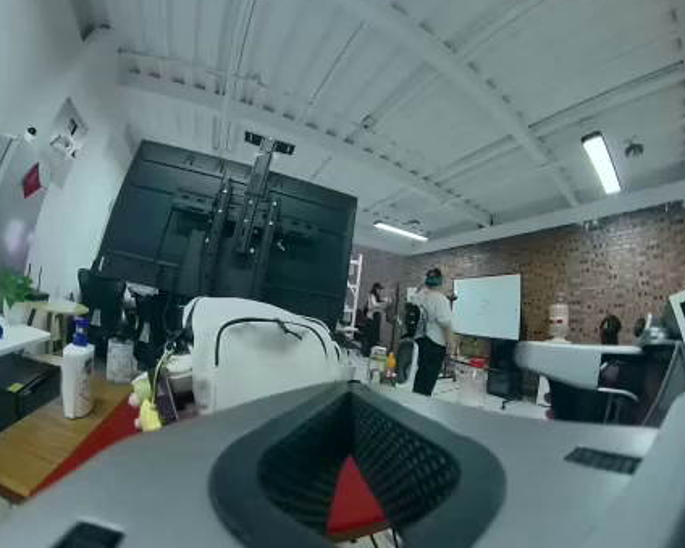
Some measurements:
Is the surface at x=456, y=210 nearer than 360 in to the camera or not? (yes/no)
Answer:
yes
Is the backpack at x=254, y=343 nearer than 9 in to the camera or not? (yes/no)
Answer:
no
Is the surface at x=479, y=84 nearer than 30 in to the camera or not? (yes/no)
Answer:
no
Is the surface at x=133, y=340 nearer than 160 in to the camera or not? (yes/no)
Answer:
yes
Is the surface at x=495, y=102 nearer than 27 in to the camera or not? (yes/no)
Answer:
no
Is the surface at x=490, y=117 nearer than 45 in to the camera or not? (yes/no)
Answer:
no
